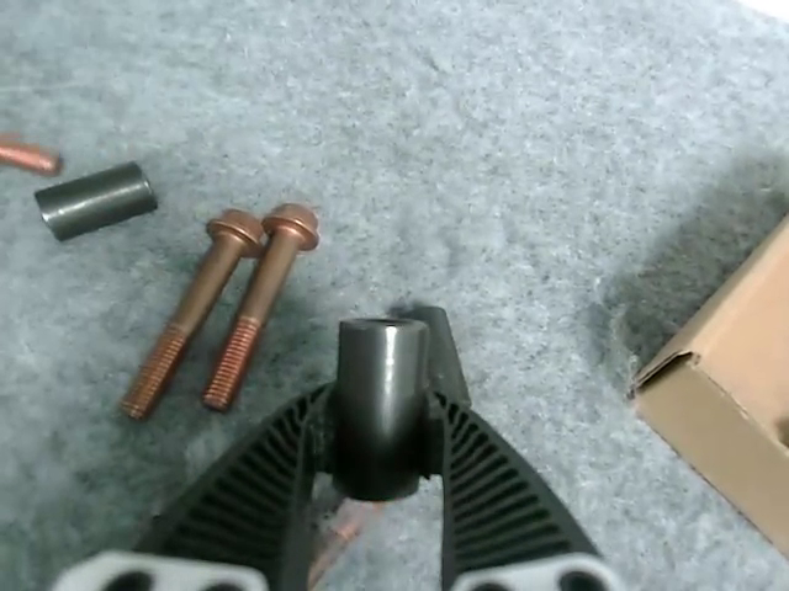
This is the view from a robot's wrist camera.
I'm trying to figure out if the cardboard box or the dark cylindrical metal sleeve at (80, 206) is closer to the camera. Which?
Options: the cardboard box | the dark cylindrical metal sleeve
Answer:
the cardboard box
To pick up the dark cylindrical metal sleeve at (80, 206), how wide is it across in meters?
Answer:
0.016 meters
Estimate how far the cardboard box at (713, 390) lies from the dark cylindrical metal sleeve at (80, 206) in the physical scene.
Options: 0.199 meters | 0.888 meters | 0.420 meters
Answer:
0.199 meters
